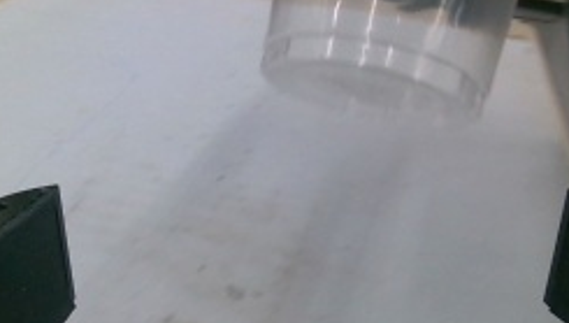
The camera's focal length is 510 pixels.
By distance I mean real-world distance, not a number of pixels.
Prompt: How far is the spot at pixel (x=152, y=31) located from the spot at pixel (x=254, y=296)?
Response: 0.316 meters

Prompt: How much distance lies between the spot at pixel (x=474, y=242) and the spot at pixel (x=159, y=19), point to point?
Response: 0.358 meters

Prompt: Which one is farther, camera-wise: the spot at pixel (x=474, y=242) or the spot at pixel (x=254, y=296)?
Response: the spot at pixel (x=474, y=242)

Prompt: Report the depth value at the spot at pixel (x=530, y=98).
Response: 0.413 meters

